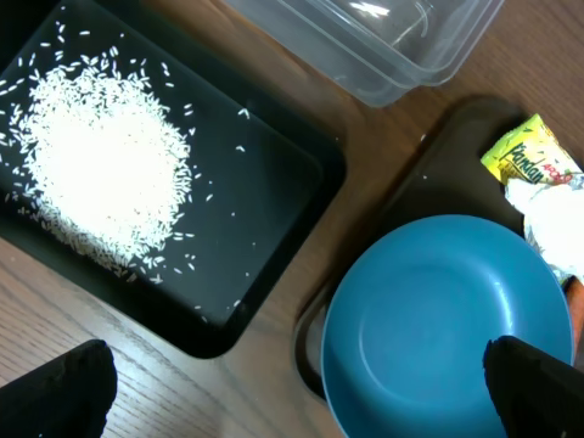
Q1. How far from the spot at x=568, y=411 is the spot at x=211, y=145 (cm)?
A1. approximately 29.2 cm

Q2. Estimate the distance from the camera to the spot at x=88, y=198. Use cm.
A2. approximately 30.5 cm

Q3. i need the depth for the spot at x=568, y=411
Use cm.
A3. approximately 6.6 cm

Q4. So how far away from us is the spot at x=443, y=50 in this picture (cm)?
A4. approximately 29.1 cm

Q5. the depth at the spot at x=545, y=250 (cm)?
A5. approximately 33.9 cm

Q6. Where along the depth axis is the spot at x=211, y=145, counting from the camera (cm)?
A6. approximately 31.9 cm

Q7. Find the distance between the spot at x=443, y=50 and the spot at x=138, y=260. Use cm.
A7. approximately 28.2 cm

